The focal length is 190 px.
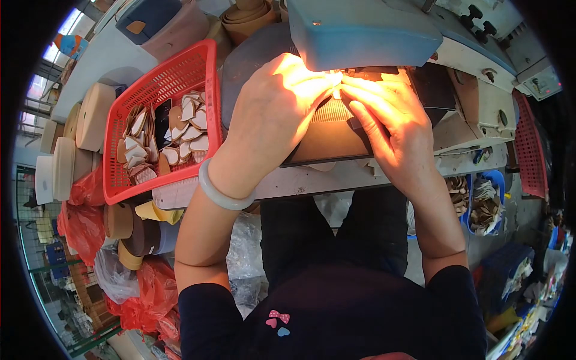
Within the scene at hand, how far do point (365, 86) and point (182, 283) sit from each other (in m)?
0.345

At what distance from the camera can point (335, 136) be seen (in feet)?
0.629

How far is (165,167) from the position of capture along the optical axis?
1.260ft

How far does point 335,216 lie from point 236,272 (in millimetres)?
659

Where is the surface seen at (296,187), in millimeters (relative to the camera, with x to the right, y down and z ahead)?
(-1, 0, 377)

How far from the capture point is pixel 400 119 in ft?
0.462

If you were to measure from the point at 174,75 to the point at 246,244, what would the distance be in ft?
2.301

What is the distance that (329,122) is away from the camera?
0.633ft

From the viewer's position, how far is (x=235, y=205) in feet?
0.585

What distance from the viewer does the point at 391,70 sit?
0.617 feet

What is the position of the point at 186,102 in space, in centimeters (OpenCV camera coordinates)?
(-27.7, -21.4, 37.1)

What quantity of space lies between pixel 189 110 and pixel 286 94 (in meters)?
0.343

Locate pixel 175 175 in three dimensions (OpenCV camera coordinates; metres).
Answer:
(-0.204, -0.021, 0.264)

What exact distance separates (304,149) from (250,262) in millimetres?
749

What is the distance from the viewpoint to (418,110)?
14.7 centimetres

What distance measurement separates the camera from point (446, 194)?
182mm

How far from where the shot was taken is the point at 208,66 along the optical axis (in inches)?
10.39
